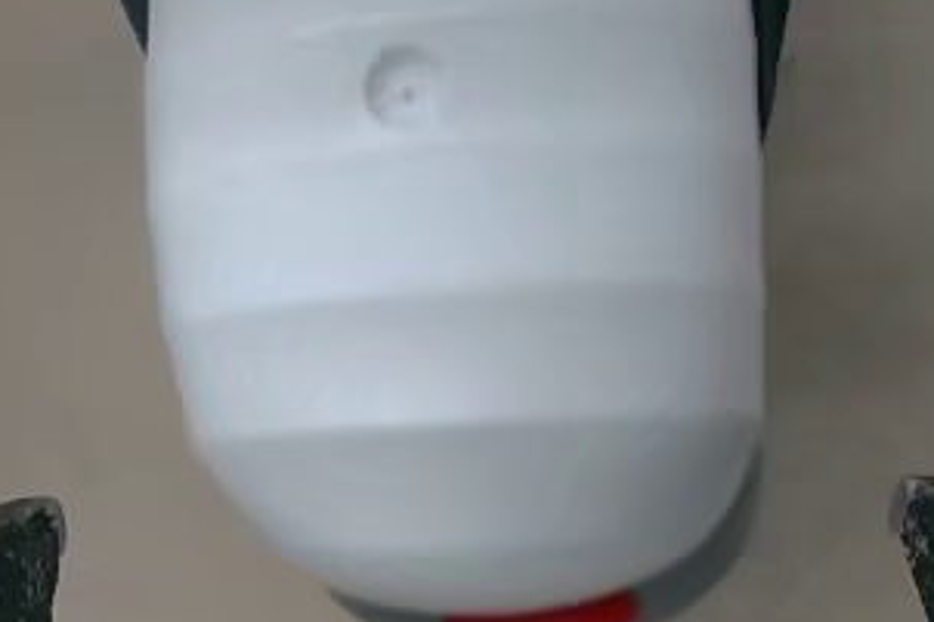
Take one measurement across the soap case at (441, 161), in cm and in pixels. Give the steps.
Actual size ≈ 5.7 cm
Endpoints: (145, 178), (760, 144)
Size in pixels = sqrt((760 - 145)^2 + (178 - 144)^2) = 616 px
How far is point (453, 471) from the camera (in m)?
0.104
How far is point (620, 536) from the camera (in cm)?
10.9
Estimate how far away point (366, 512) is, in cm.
10.8
